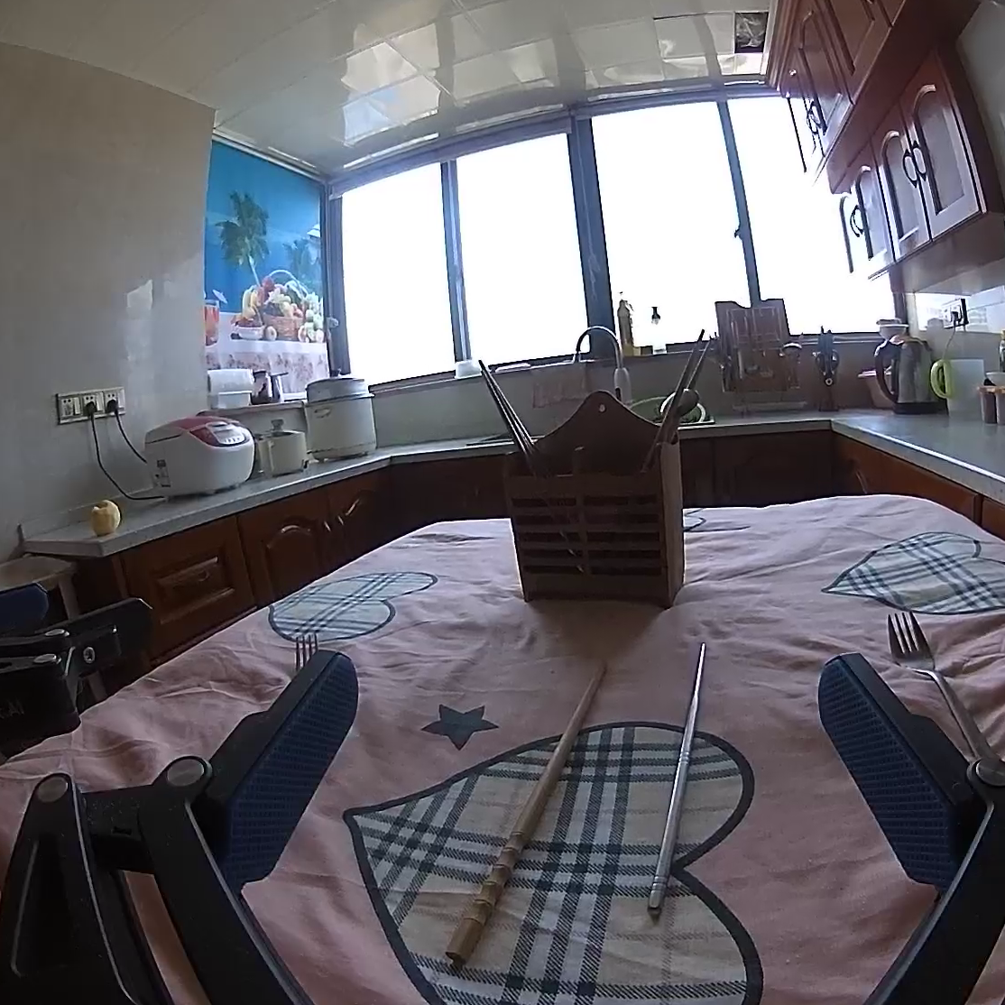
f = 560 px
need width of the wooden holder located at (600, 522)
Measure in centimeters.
About 15.5 centimeters.
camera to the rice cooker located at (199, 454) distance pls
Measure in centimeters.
Looks like 120.0 centimeters.
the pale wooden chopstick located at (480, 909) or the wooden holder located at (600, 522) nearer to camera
I'd say the pale wooden chopstick.
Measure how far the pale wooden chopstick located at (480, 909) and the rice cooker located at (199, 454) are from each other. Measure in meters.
Just about 1.440 meters.
